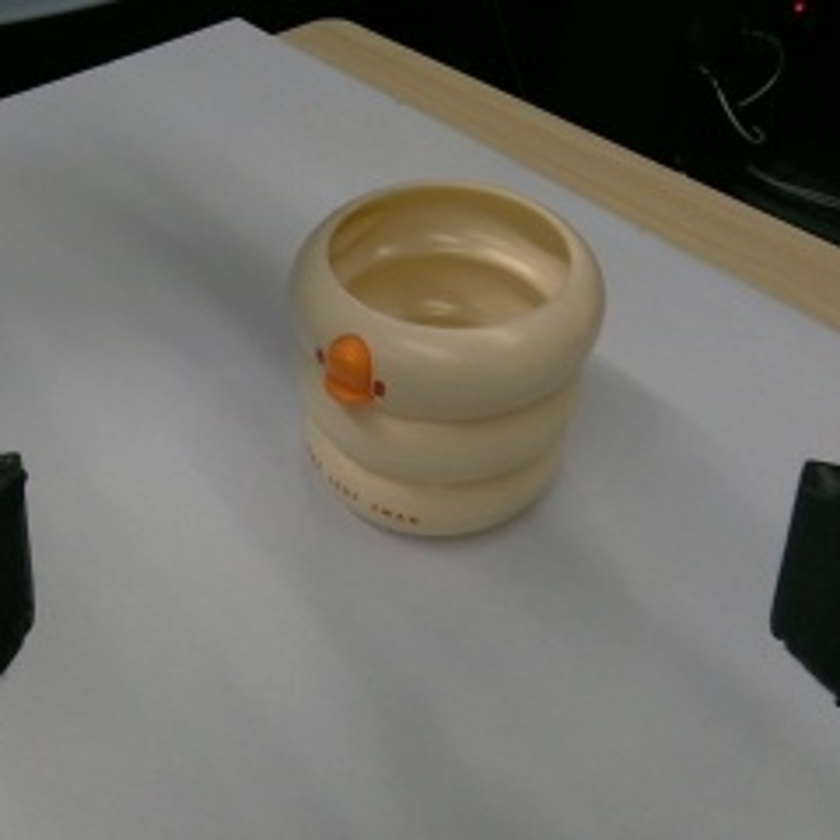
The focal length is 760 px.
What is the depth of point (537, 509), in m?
0.296
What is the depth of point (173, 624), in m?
0.270
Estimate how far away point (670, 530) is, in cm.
28.8
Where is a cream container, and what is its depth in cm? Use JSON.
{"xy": [446, 285], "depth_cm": 28.6}
